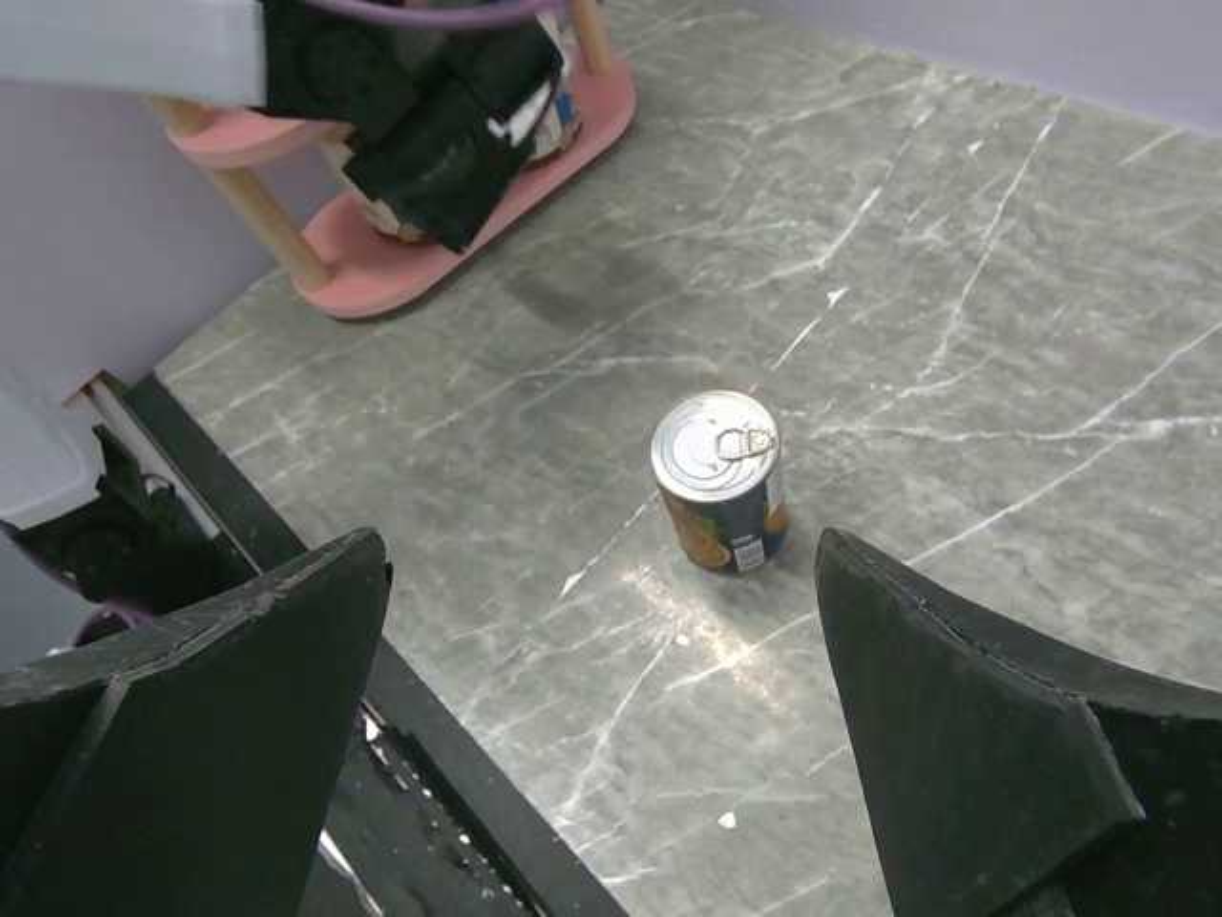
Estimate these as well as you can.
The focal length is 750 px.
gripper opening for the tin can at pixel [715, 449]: 67mm
